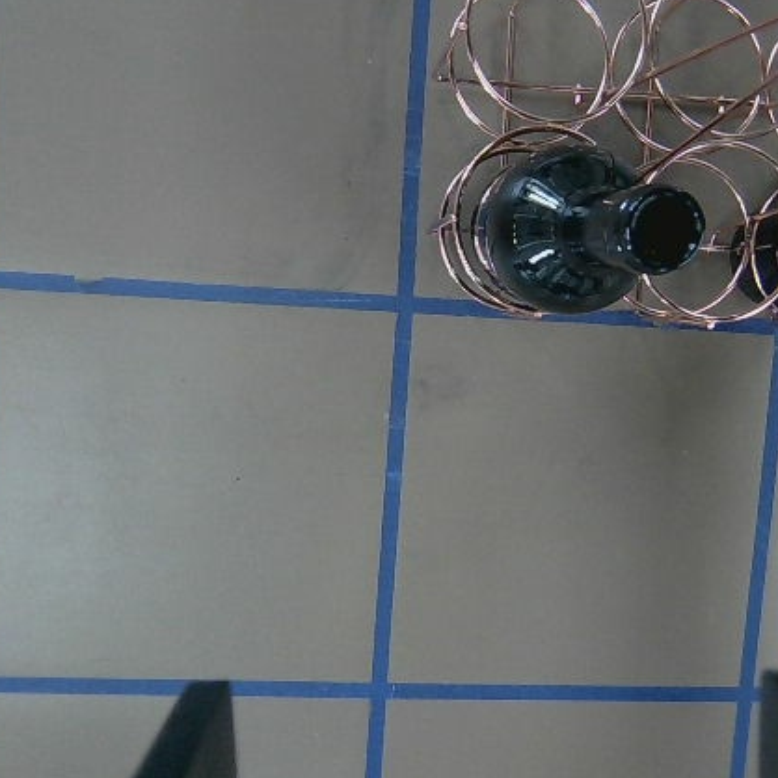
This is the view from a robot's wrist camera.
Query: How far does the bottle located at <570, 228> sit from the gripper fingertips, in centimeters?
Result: 21.0
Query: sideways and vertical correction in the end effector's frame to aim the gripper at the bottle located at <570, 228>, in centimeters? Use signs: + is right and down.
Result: [4.1, -9.7]
